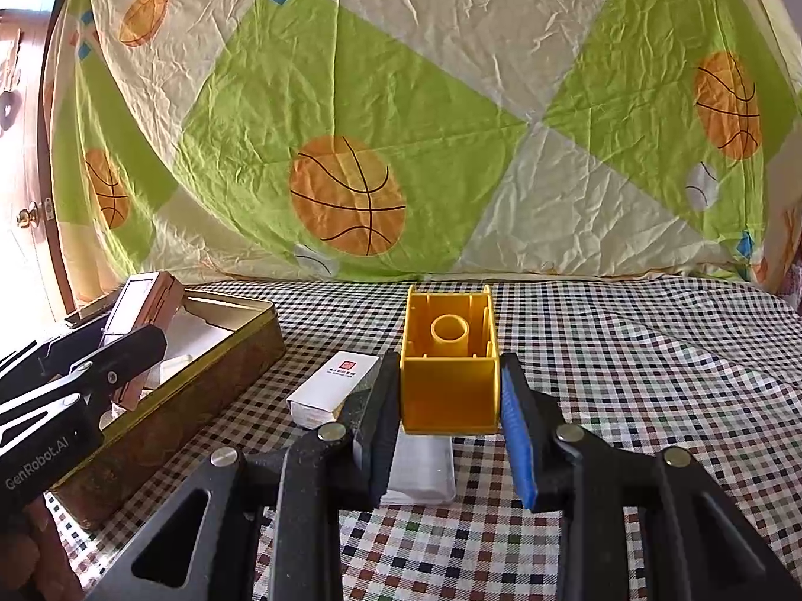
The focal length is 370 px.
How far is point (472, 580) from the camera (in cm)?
12.6
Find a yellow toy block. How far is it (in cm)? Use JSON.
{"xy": [448, 351], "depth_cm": 11.9}
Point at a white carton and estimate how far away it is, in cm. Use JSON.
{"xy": [316, 402], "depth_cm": 22.9}
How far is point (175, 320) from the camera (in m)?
0.364
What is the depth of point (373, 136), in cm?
41.9
